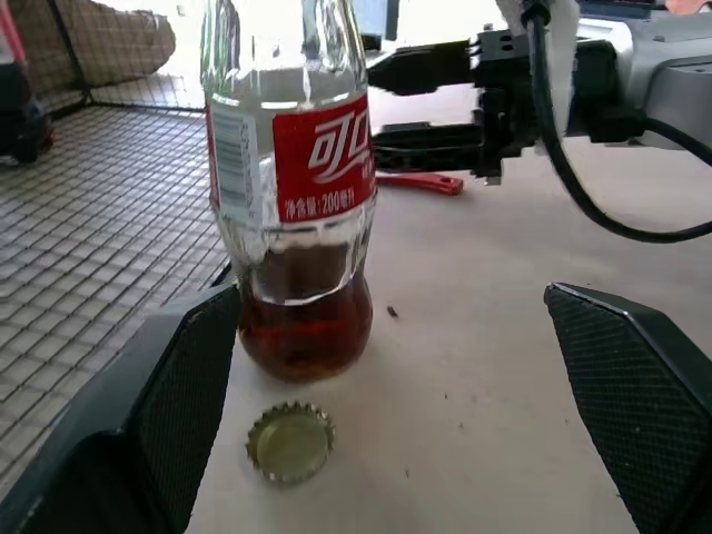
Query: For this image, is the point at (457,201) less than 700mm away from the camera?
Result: Yes.
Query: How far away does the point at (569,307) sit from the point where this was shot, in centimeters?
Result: Maybe 9.0cm.
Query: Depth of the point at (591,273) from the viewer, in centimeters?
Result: It's about 23.4cm away.
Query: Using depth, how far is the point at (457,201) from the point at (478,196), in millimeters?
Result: Looks like 19mm.
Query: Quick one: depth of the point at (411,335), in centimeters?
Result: That's 20.0cm.
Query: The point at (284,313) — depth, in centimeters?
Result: About 16.2cm from the camera.
